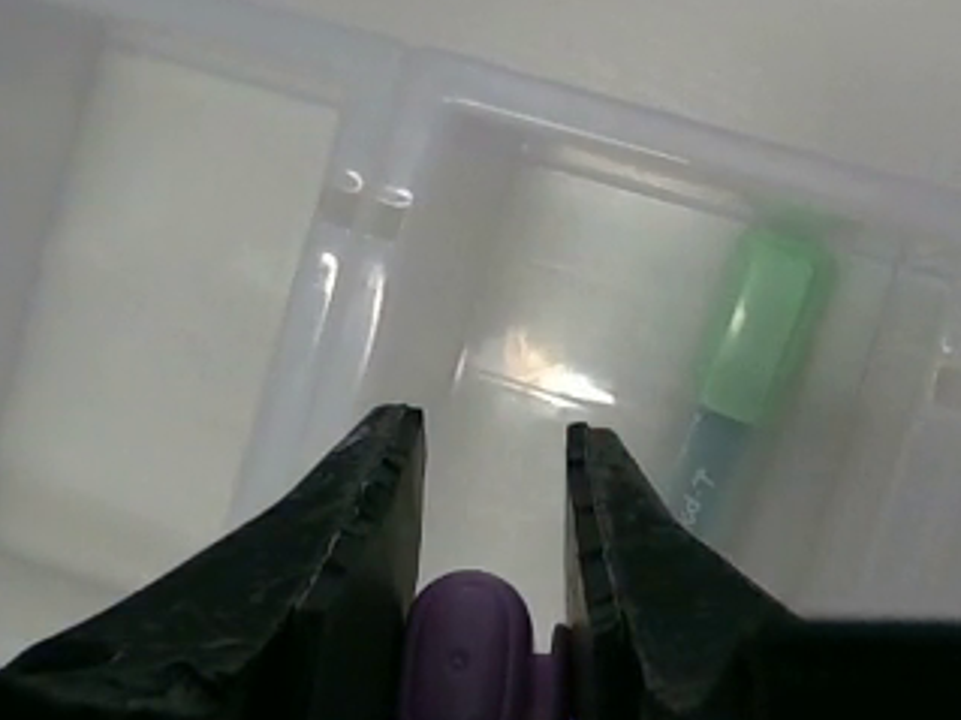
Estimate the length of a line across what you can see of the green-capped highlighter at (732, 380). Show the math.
Actual size ≈ 2.2 cm
Endpoints: (700, 368), (784, 399)
Size in pixels = √((784 − 700)² + (399 − 368)²) = 90 px
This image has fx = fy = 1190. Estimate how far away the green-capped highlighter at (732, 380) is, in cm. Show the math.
Distance from the camera = focal length × actual size ÷ size in pixels = 1190 × 2.2 ÷ 90 = 29.1 cm
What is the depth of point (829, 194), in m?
0.22
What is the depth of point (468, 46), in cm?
30.6
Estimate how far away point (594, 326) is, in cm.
30.1
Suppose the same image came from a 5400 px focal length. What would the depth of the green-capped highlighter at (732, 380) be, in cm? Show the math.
Distance from the camera = focal length × actual size ÷ size in pixels = 5400 × 2.2 ÷ 90 = 132.0 cm
